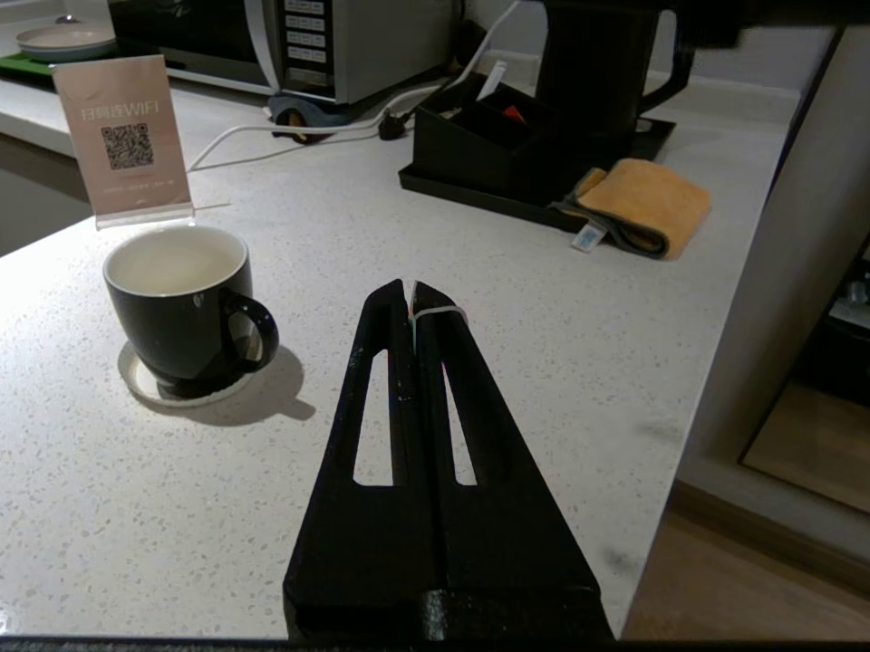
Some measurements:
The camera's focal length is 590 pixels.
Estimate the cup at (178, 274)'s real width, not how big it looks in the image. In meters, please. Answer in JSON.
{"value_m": 0.084}

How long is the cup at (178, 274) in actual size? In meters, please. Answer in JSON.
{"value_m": 0.119}

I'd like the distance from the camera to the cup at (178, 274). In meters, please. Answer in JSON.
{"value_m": 0.415}

